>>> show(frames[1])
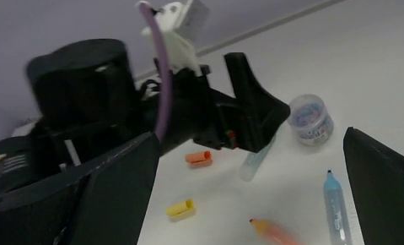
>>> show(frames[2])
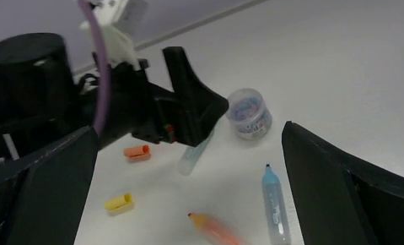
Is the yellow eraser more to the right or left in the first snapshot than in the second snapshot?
right
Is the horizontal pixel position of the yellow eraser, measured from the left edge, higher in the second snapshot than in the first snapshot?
no
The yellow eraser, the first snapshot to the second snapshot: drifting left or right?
left
